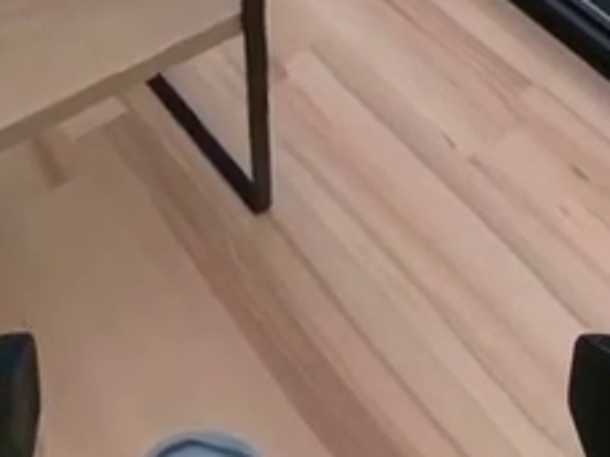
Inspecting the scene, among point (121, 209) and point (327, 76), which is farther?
point (327, 76)

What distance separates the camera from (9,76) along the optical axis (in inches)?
13.39

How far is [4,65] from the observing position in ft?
1.125

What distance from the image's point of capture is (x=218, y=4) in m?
0.363

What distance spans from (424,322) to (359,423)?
64 millimetres

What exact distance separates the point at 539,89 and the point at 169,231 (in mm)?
239

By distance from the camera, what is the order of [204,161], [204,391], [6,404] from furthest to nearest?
1. [204,161]
2. [204,391]
3. [6,404]

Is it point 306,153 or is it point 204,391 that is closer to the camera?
point 204,391

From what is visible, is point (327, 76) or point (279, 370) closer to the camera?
point (279, 370)

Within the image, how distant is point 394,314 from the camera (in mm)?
448

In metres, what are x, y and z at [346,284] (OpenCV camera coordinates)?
(0.021, 0.029, 0.458)

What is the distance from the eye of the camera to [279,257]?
466 mm

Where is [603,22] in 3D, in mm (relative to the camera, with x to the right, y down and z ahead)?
(181, -126, 543)

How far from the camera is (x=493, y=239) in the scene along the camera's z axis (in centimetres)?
47.4

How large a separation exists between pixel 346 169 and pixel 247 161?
0.186 feet

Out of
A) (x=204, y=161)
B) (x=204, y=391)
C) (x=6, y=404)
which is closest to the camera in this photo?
(x=6, y=404)

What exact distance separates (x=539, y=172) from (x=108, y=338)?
0.837 ft

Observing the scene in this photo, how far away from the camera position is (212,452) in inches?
13.83

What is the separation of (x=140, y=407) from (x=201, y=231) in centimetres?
10.6

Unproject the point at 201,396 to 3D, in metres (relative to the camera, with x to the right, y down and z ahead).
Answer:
(-0.051, 0.082, 0.421)

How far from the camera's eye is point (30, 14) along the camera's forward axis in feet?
1.182

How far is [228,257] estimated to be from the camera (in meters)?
0.466
